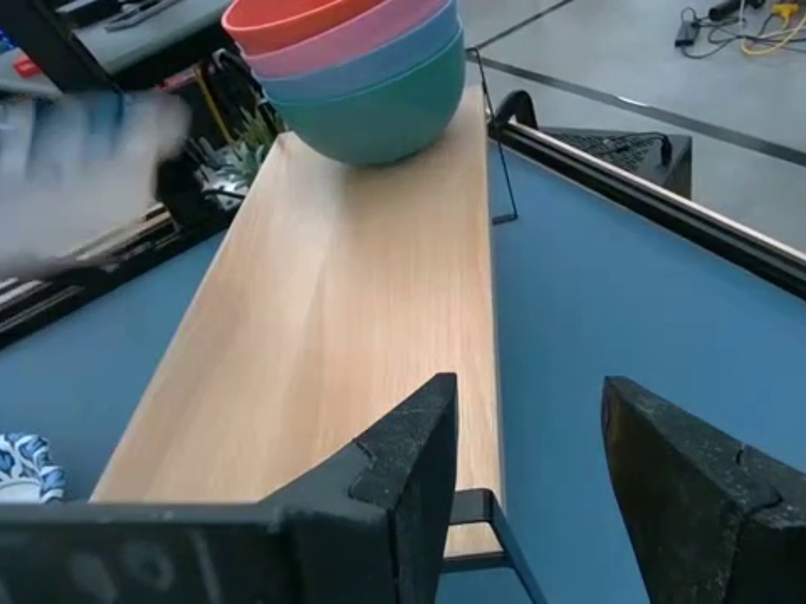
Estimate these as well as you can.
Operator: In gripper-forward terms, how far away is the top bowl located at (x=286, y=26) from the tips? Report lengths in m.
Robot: 0.259 m
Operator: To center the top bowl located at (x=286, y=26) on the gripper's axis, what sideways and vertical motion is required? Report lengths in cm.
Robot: left 12.6 cm / up 9.8 cm
